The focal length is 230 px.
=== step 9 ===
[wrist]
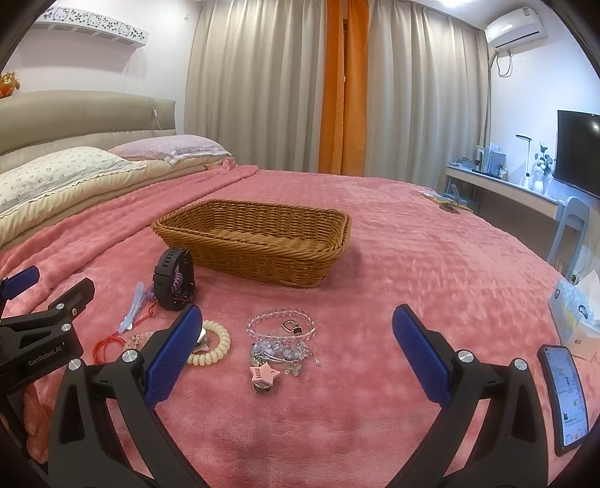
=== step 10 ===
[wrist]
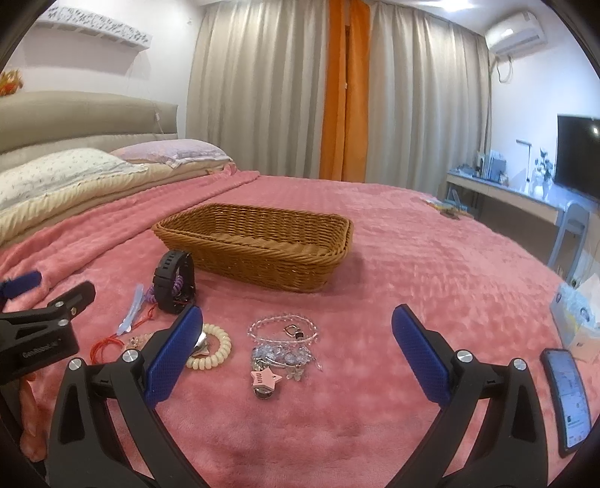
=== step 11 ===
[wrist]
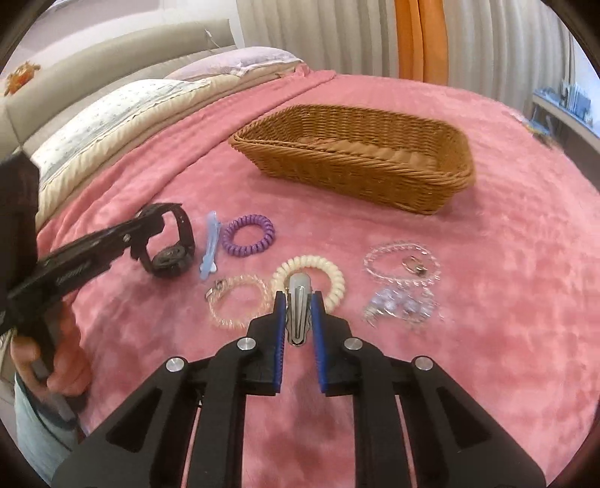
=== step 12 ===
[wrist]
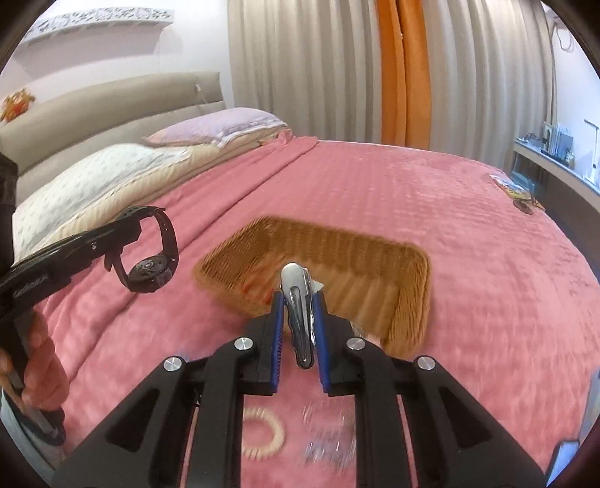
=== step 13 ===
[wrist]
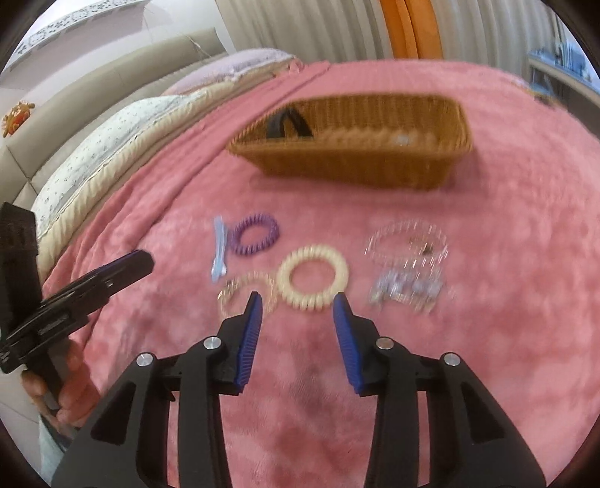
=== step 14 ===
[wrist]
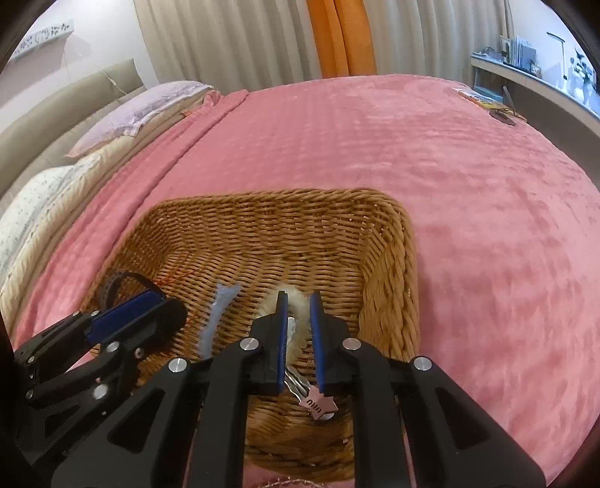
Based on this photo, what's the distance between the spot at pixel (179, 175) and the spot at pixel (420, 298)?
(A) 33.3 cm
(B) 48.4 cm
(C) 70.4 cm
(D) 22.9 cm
(B)
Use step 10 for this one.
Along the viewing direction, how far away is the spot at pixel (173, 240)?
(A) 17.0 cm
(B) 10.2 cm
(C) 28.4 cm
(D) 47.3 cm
(C)
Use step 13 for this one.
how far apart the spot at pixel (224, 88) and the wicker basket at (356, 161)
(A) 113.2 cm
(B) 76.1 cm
(B)
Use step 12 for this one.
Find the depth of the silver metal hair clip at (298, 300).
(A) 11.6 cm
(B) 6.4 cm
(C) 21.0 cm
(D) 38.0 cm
(A)
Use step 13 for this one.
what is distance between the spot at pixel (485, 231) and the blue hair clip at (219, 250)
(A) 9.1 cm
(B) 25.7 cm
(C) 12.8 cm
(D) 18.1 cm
(B)
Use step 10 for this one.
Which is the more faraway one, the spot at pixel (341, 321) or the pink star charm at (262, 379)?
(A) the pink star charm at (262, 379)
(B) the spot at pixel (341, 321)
(B)
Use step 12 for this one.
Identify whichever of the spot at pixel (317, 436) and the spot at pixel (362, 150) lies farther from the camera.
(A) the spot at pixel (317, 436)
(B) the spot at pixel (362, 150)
(B)
